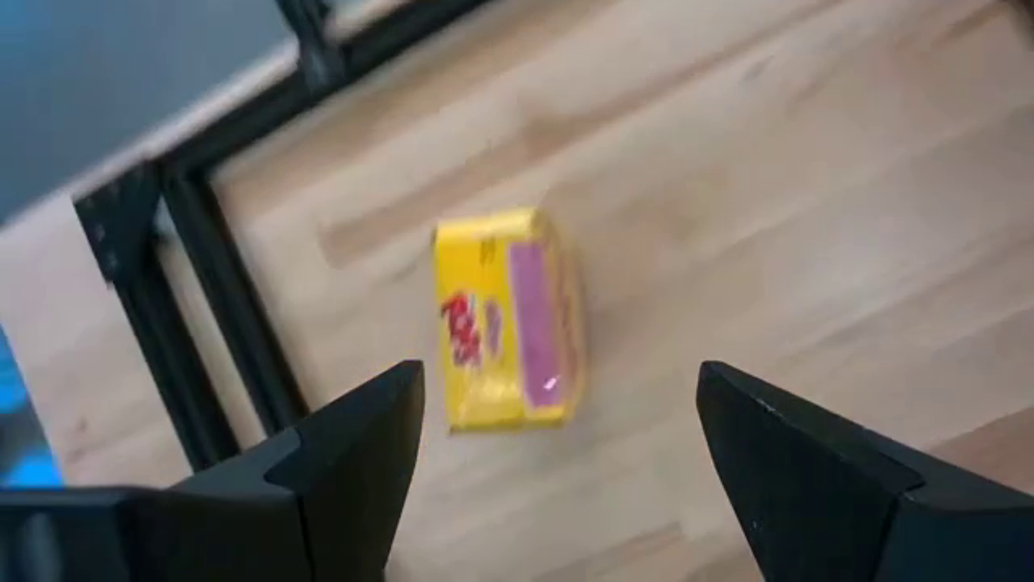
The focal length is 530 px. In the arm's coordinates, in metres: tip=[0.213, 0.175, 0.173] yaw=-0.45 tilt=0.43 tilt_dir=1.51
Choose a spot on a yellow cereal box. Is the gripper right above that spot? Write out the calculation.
Yellow cereal box: at (504, 320)
Spot straight below the gripper: (598, 345)
Offset right in the image: about -0.025 m
Offset up in the image: about 0.013 m
Image right, in the arm's axes = (cos(yaw), sin(yaw)) = (cos(-0.45), sin(-0.45)) = (0.900, -0.435)
Image up, in the arm's axes = (-sin(yaw), cos(yaw)) = (0.435, 0.900)
Move = offset right * image right + offset up * image up = -0.025 * (0.900, -0.435) + 0.013 * (0.435, 0.900) = (-0.017, 0.023) m
New position = tip + move = (0.213, 0.175) + (-0.017, 0.023) = (0.196, 0.198) m
Distance to move = sqrt((-0.017)^2 + 0.023^2) = 0.029 m
Lined up (within 0.02 m)? 0.029 >= 0.02, so no
